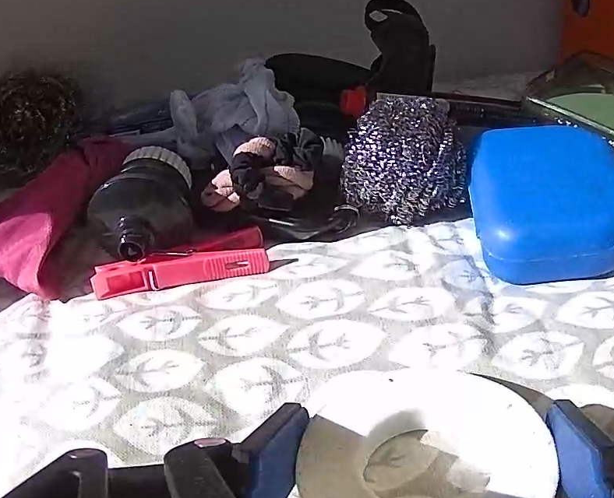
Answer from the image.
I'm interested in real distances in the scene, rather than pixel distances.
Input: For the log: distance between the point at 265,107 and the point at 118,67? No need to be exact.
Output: approx 0.16 m
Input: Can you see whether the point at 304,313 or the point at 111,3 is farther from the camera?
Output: That's the point at 111,3.
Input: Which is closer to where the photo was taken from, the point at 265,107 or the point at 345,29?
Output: The point at 265,107 is the nearer one.
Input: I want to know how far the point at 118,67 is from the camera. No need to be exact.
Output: It's about 0.33 m away.
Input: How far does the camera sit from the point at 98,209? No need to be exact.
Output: That's 0.20 m.
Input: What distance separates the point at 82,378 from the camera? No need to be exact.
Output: Around 0.17 m.
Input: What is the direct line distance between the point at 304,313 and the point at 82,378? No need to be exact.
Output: Somewhere around 0.07 m.
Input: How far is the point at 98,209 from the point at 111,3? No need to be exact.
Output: ~0.17 m
